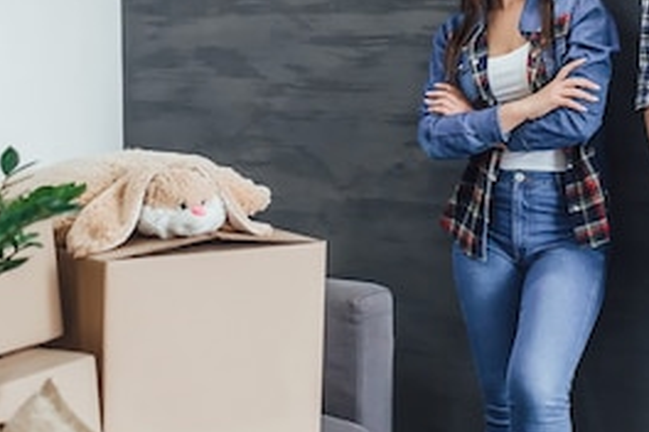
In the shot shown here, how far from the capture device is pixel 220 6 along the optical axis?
12.2 feet

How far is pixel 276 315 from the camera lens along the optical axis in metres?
2.25

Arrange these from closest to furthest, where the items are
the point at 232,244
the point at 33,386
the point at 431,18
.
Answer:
1. the point at 33,386
2. the point at 232,244
3. the point at 431,18

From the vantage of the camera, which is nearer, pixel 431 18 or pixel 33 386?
pixel 33 386

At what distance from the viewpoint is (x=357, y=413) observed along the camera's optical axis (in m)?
2.89

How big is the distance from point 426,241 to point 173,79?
0.80m

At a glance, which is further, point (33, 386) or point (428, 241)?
point (428, 241)

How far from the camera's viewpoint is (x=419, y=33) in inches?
137

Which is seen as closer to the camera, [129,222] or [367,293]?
[129,222]

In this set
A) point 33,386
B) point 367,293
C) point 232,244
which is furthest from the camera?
point 367,293

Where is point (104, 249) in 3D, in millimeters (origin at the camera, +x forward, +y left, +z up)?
(2145, 315, -47)

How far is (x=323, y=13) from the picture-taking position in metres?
3.58

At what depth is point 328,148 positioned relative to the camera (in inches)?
142

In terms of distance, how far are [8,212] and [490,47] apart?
159cm

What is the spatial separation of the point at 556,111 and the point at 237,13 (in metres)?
1.03

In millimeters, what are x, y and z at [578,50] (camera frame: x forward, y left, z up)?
(3017, -519, 339)

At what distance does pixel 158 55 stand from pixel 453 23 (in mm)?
918

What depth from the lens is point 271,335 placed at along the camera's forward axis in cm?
224

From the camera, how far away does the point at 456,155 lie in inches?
121

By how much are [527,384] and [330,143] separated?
88 centimetres

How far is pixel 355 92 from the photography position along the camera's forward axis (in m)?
3.56

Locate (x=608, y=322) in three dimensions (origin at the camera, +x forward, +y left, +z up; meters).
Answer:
(3.30, -0.63, -0.24)

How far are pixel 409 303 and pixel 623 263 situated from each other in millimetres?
543
